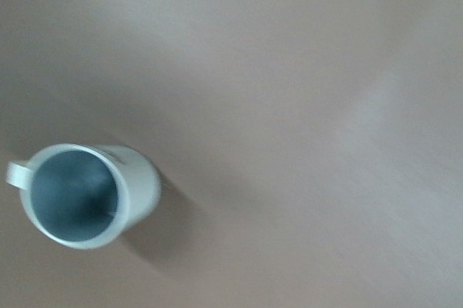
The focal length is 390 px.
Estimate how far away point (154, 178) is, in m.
0.388
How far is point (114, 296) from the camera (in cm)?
41.7
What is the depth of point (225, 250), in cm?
40.3
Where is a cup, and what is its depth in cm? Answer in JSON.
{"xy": [59, 197], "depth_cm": 32.9}
